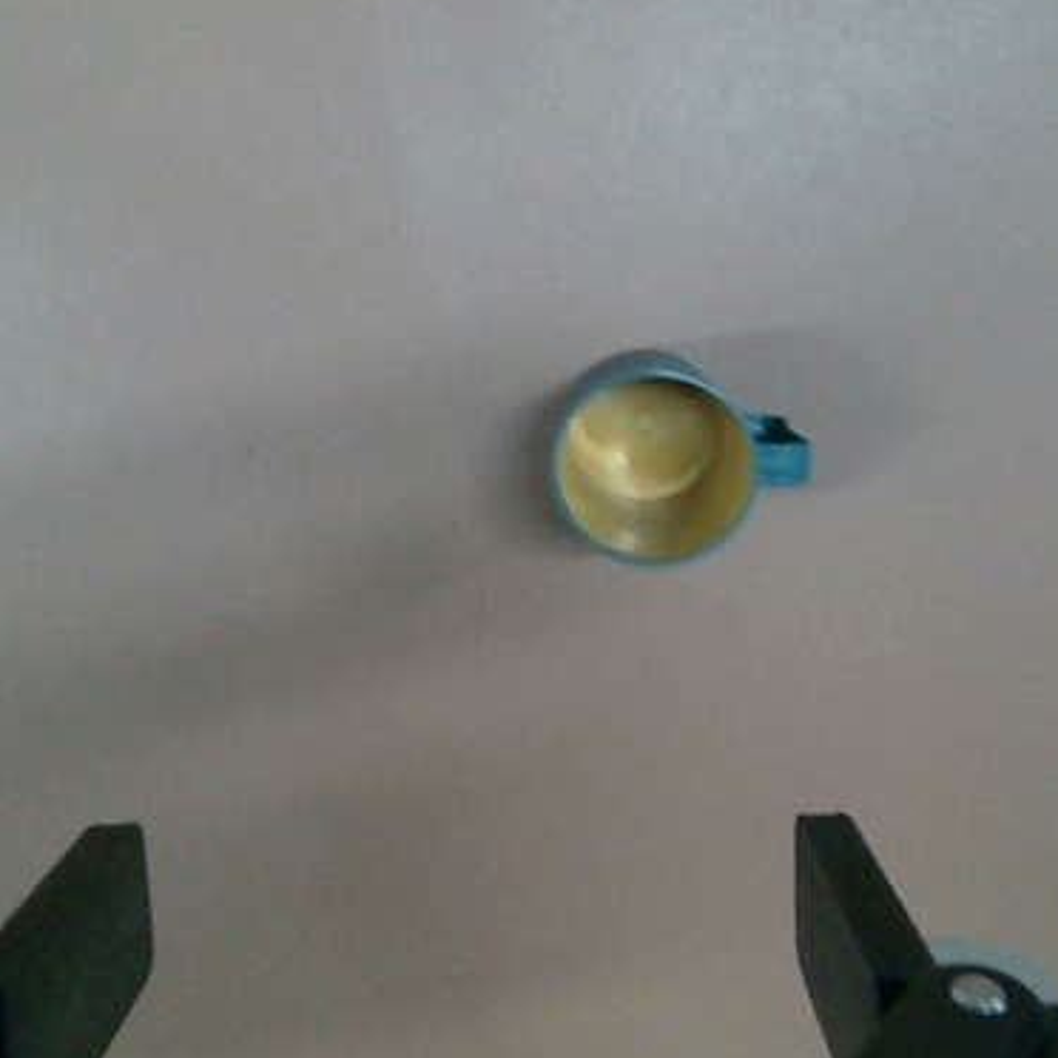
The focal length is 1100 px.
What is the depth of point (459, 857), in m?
0.590
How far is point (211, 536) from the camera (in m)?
0.560
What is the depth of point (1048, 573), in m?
0.543
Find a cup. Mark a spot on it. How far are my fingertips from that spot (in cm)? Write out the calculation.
Where the fingertips would meet: pixel (478, 834), depth ≈ 16.4 cm
Cup: pixel (661, 465), depth ≈ 53.8 cm
Ahead = object depth - fingertip depth = 53.8 - 16.4 = 37.4 cm
Right of the fingertips ≈ 6.5 cm
Down from the fingertips ≈ -4.5 cm
Distance = sqrt(ahead^2 + right^2 + down^2) = sqrt(37.4^2 + 6.5^2 + (-4.5)^2) = 38.2 cm
